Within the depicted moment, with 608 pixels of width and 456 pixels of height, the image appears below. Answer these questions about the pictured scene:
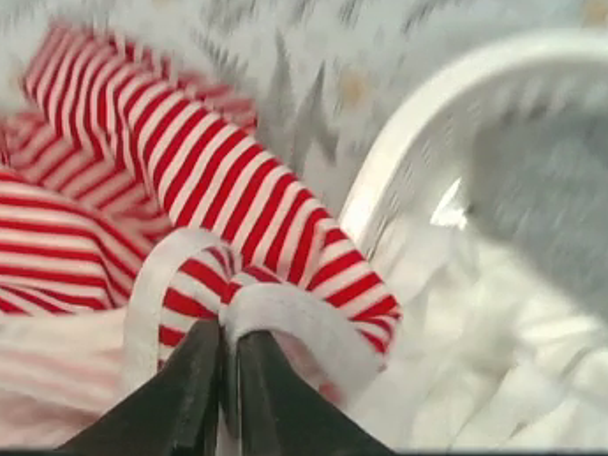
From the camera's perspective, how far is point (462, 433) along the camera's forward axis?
0.272 m

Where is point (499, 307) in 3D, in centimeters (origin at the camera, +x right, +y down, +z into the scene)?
(8.1, 3.3, 29.7)

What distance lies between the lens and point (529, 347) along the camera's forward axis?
285 mm

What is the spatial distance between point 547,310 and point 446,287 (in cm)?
5.5

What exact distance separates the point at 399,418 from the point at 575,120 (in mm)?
136

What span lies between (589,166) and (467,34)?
8.9 centimetres

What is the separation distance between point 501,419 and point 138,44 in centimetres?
24.4

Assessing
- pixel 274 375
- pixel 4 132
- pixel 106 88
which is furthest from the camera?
pixel 4 132

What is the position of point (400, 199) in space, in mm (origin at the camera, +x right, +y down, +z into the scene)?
(36, -10, 266)

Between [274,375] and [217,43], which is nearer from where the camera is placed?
[274,375]

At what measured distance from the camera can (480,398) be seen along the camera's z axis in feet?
0.905

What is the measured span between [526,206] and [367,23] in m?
0.118

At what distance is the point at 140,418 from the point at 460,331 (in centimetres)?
21.6

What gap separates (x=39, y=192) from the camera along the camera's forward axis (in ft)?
0.920

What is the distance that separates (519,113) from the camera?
0.279m

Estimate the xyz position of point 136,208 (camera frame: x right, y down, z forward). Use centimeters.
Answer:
(-6.8, -0.8, 27.4)

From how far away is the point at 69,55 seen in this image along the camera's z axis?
315 mm

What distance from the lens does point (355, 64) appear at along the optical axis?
1.118ft

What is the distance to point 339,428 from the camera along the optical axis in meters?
0.087

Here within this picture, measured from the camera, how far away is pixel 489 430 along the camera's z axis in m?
0.273

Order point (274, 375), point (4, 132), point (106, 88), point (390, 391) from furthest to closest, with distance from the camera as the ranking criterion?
point (4, 132) → point (106, 88) → point (390, 391) → point (274, 375)

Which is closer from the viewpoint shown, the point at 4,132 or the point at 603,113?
the point at 603,113

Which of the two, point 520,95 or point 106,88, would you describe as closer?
point 520,95
